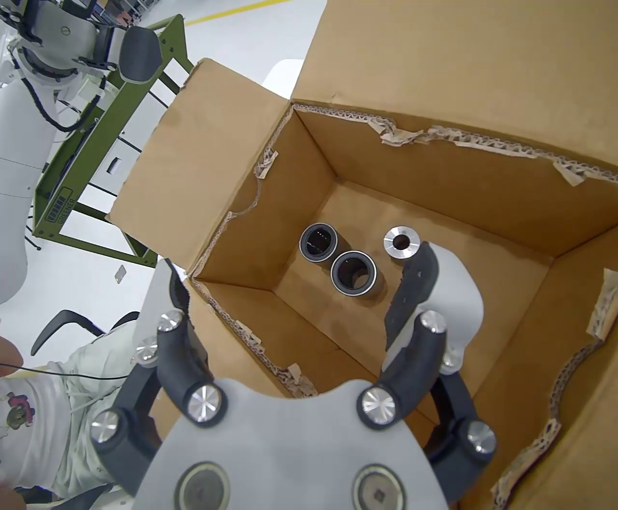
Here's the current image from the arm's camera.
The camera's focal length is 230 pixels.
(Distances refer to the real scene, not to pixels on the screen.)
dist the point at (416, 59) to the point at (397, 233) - 16.0 centimetres.
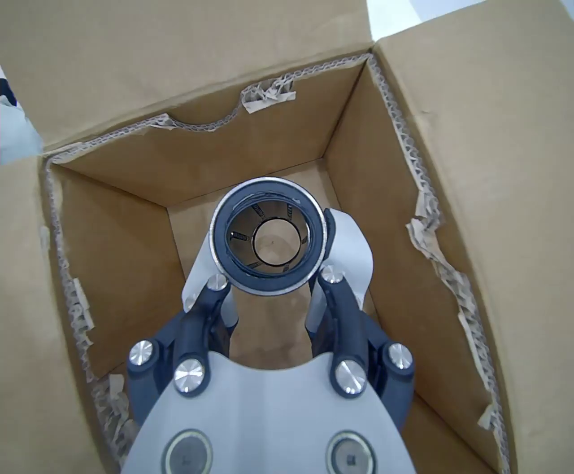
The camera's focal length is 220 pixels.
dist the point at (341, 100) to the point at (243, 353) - 28.6 centimetres.
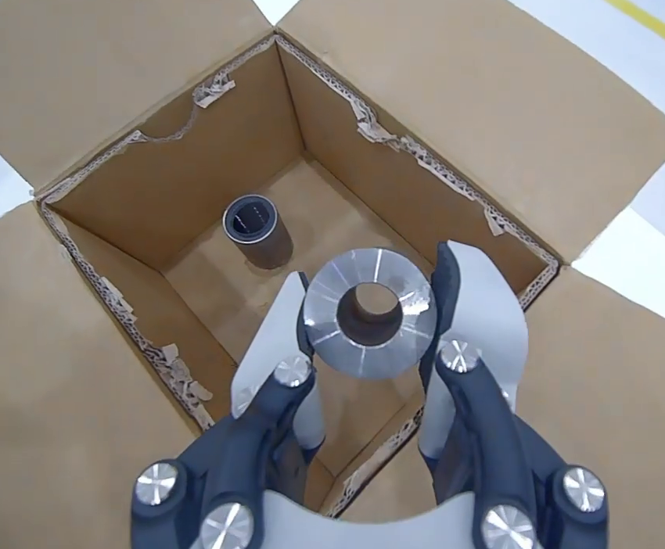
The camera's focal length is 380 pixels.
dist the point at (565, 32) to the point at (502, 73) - 147.1 centimetres.
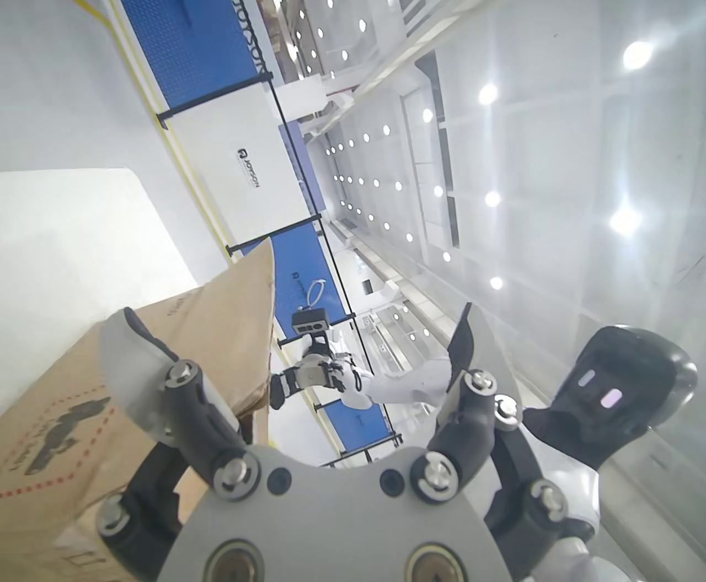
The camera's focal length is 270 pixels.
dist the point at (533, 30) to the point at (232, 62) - 374.5 centimetres.
